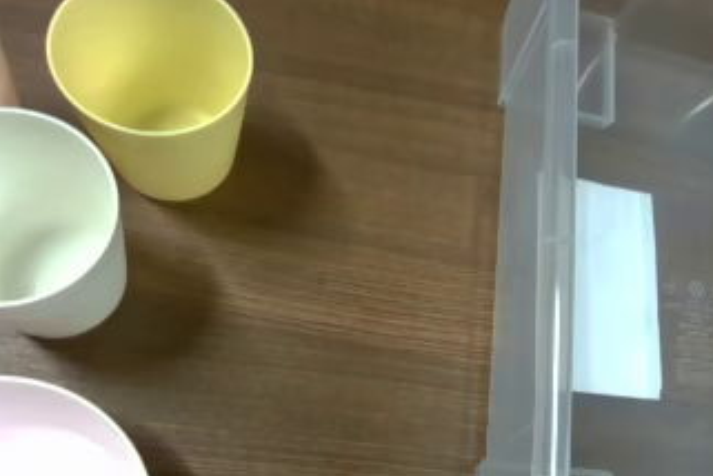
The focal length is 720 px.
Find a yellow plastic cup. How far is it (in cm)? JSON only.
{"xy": [145, 41], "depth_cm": 32.1}
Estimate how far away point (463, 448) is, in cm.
35.2
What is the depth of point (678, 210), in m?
0.42
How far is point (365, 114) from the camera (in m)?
0.39
